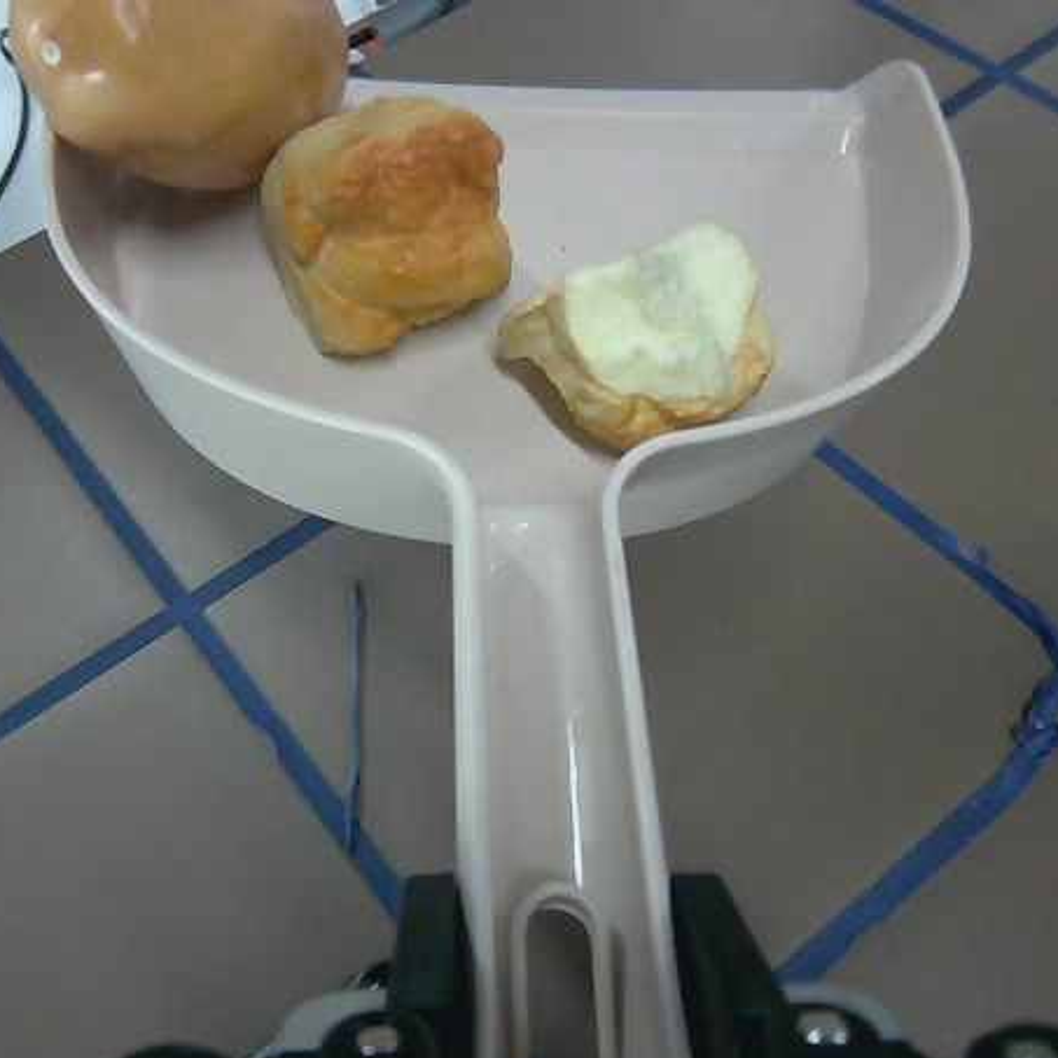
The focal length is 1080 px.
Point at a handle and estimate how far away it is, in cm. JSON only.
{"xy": [557, 804], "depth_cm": 15.5}
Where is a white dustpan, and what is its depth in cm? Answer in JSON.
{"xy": [594, 157], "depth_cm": 26.6}
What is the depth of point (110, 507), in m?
0.447
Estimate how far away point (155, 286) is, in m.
0.234
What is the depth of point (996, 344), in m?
0.456
